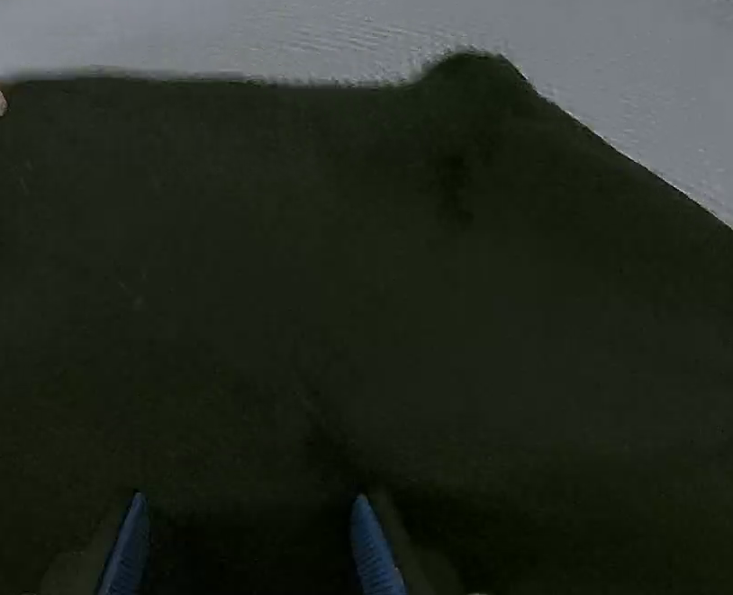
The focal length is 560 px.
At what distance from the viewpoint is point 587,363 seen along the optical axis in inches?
5.27

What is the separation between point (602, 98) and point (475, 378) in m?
0.133

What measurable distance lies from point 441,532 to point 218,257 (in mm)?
93

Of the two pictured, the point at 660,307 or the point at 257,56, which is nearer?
the point at 660,307

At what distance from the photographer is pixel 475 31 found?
0.220 m

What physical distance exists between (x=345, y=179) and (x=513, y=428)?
0.275ft

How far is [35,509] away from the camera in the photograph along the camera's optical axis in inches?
4.69

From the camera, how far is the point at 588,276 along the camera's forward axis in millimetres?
147

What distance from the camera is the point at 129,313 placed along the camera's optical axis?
0.145m

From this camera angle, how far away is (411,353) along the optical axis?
133 mm

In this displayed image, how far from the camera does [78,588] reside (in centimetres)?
6.8

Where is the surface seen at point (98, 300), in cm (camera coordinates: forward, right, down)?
(14.8, -7.7, 0.0)

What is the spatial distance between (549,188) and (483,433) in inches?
2.96

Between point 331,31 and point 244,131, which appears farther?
point 331,31

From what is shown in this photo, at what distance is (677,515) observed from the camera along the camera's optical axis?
0.114 metres

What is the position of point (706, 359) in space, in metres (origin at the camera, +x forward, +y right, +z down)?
(0.135, 0.098, 0.014)

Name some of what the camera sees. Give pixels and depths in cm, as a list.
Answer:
- pants (338,288): 14.2 cm

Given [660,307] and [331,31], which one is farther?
[331,31]
